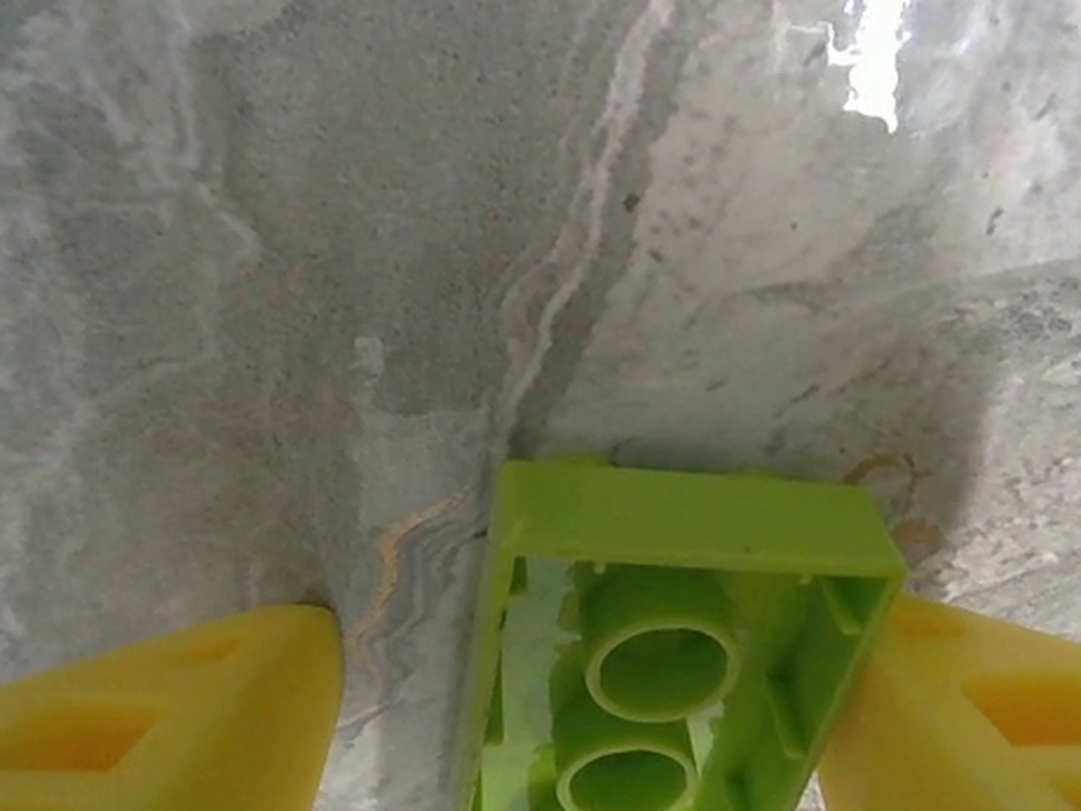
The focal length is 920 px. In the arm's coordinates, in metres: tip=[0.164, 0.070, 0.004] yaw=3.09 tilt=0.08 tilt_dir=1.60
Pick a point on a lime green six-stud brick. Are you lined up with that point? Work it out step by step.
Lime green six-stud brick: pixel (676, 659)
Spot straight below the gripper: (559, 631)
Offset right in the image: about 0.011 m
Offset up in the image: about 0.010 m (measured in the arm's xy plane; from this camera angle, the point appears below the landing spot)
Image right, in the arm's axes = (cos(yaw), sin(yaw)) = (cos(3.09), sin(3.09)) = (-0.999, 0.052)
Image up, in the arm's axes = (-sin(yaw), cos(yaw)) = (-0.052, -0.999)
Move = offset right * image right + offset up * image up = 0.011 * (-0.999, 0.052) + 0.010 * (-0.052, -0.999) = (-0.012, -0.009) m
Target = tip + move = (0.164, 0.070) + (-0.012, -0.009) = (0.152, 0.061) m
Length of the move = sqrt((-0.012)^2 + (-0.009)^2) = 0.015 m
Lined up (within 0.02 m)? 0.015 < 0.02, so yes
